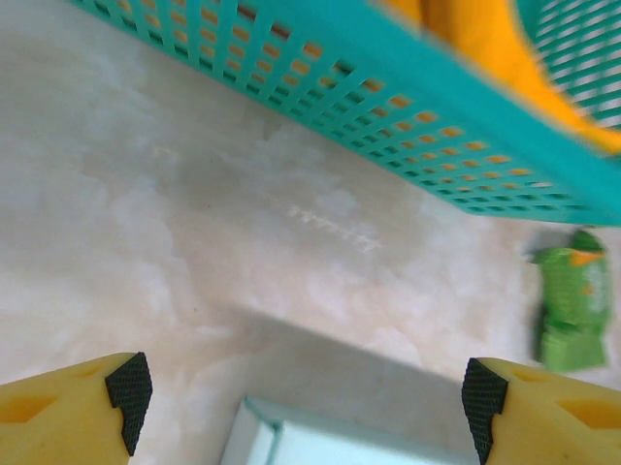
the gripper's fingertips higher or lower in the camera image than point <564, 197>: lower
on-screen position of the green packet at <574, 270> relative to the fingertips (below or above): above
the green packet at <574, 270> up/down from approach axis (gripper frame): down 43 mm
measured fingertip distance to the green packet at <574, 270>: 201 mm
